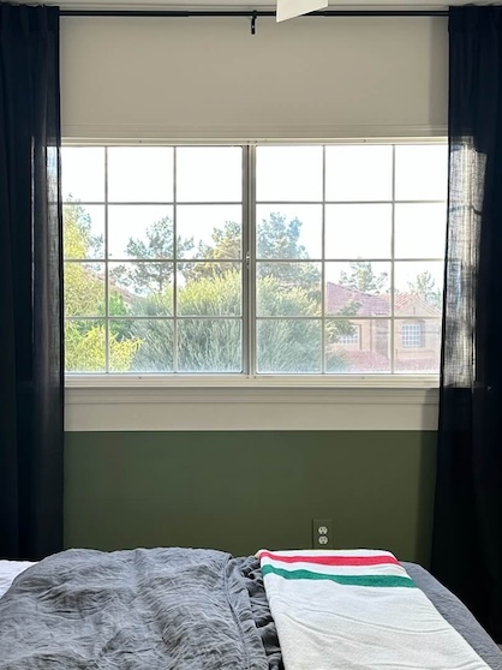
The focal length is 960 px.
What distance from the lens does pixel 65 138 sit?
4144 millimetres

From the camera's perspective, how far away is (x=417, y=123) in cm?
424

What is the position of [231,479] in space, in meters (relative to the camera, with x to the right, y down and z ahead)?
(-0.09, 0.63, 4.18)

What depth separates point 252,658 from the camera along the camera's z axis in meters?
2.06

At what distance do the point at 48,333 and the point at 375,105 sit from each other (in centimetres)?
173

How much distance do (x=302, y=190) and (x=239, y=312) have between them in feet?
2.02

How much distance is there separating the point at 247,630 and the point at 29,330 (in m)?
2.11

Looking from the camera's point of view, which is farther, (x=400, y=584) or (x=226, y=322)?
(x=226, y=322)

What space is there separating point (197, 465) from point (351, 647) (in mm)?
2105

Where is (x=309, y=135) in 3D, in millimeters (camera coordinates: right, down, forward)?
(253, -875, 4205)

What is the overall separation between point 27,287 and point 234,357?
97cm

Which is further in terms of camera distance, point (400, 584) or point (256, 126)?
point (256, 126)

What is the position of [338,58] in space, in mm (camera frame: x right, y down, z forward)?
(377, -1208, 4200)

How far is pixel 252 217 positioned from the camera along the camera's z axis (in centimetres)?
427

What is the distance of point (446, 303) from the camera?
4.15 m

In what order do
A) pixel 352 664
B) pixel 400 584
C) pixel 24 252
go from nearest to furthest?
1. pixel 352 664
2. pixel 400 584
3. pixel 24 252

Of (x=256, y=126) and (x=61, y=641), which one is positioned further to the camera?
(x=256, y=126)

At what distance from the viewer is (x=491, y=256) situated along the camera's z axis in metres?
4.15

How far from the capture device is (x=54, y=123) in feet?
13.2

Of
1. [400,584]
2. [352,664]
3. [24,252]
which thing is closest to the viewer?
[352,664]

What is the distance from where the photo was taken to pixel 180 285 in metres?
4.27

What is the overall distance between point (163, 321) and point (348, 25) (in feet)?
5.00

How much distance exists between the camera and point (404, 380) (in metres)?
4.26
